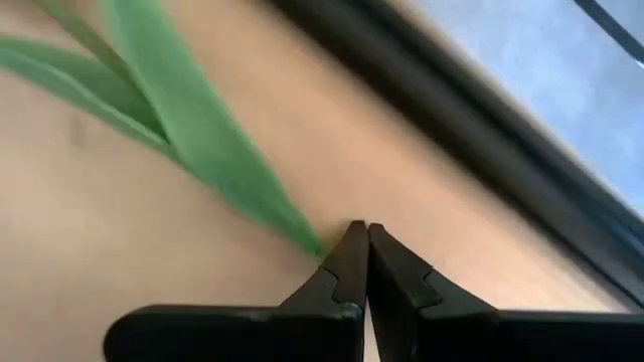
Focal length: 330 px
Prompt: What's the depth to the point at [29, 342]?
Response: 0.089 m

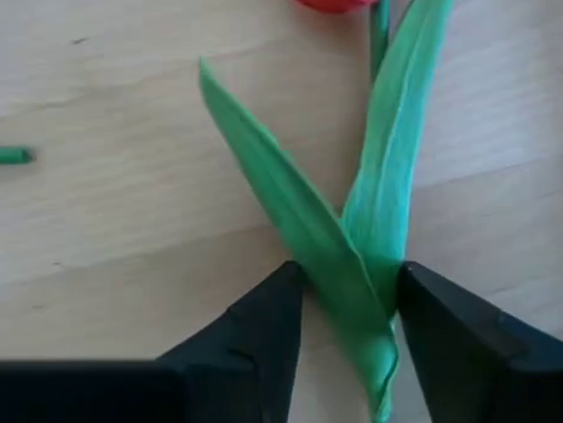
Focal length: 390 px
Prompt: What's the depth to the point at [216, 112]?
Response: 0.103 m

